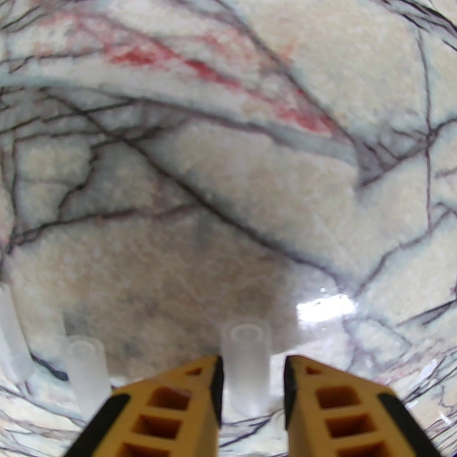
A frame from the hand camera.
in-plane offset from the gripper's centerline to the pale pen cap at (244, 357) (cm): right: 0.2, down: 0.3
